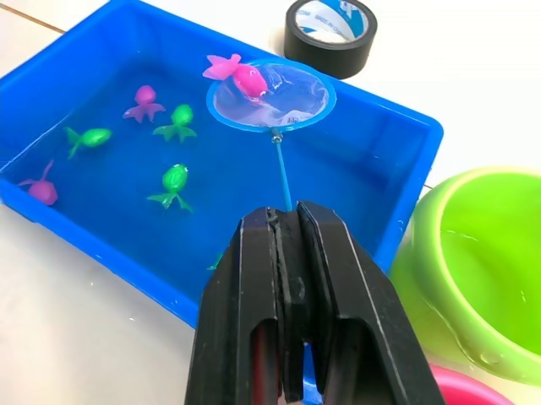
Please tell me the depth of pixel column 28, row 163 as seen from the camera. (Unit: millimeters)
~268 millimeters

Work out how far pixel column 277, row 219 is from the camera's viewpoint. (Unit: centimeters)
~8 centimeters

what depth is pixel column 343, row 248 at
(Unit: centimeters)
~7 centimeters

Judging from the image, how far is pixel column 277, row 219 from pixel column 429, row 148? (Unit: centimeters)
~18 centimeters

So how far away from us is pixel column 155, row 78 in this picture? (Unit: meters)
~0.33 meters

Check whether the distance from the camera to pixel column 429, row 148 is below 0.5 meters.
yes

